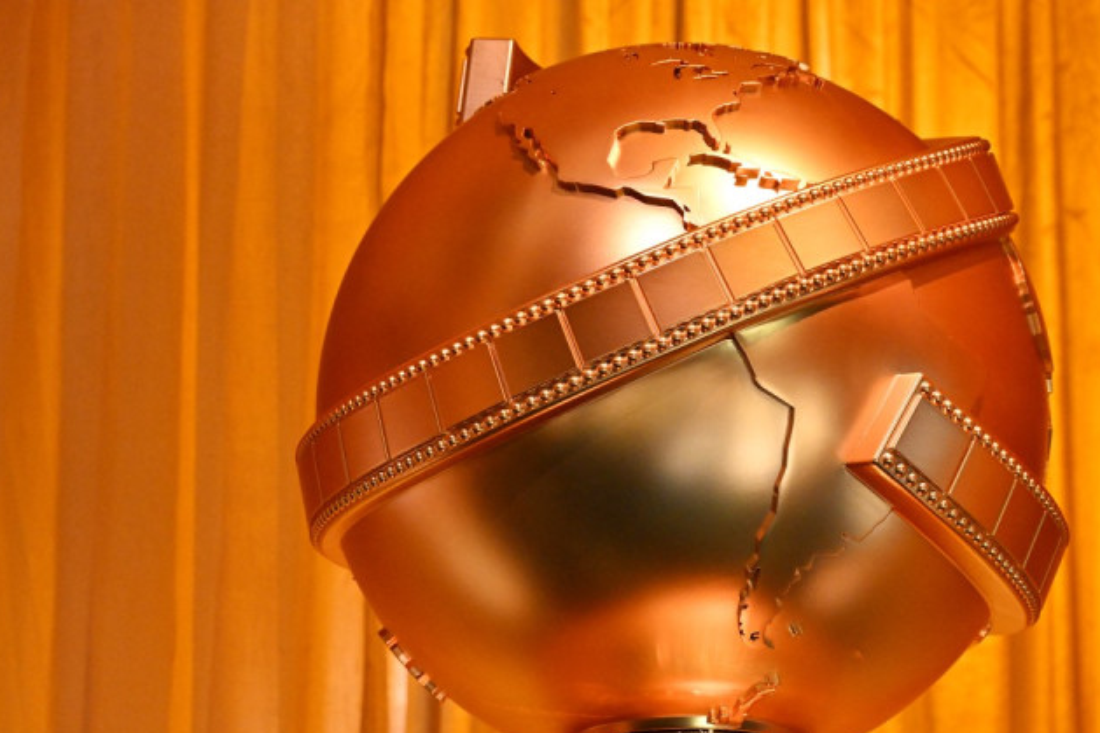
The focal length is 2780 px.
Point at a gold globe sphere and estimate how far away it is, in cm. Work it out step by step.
Position in the image: (686, 403)
Edge pixels: (319, 413), (1043, 392)
Apparent size = √((1043 - 319)² + (413 - 392)²) = 724 px
True size ≈ 75.5 cm
Distance = focal length · true size / apparent size = 2780 · 75.5 / 724 = 289.9 cm
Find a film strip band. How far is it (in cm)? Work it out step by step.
Position in the image: (649, 319)
Edge pixels: (298, 471), (995, 161)
Apparent size = √((995 - 298)² + (471 - 161)²) = 763 px
True size ≈ 78.5 cm
Distance = focal length · true size / apparent size = 2780 · 78.5 / 763 = 286.0 cm
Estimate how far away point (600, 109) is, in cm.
297.5
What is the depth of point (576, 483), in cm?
282.3
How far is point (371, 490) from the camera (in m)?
2.943
